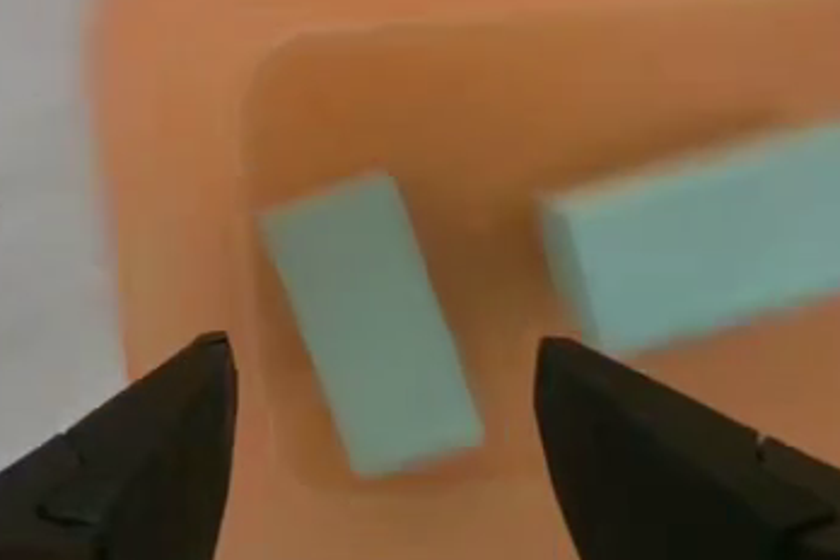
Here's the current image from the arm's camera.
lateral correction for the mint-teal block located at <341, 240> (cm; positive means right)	-0.6
